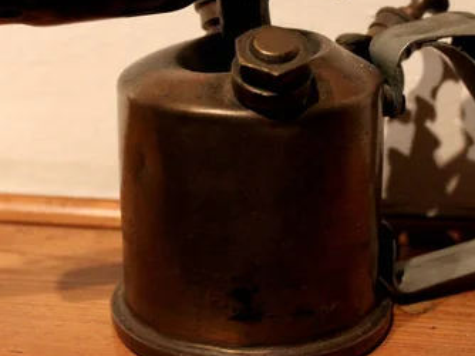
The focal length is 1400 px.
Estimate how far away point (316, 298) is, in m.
0.486
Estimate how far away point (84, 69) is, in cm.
61.9
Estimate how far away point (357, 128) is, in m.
0.481
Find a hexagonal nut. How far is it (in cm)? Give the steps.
Pixel: (272, 70)
Edges: (269, 26), (275, 110)
Size in pixels = sqrt((275 - 269)^2 + (110 - 26)^2) = 84 px
Physical size: about 2.8 cm
Depth = focal length * physical size / size in pixels = 1400 * 2.8 / 84 = 46.7 cm
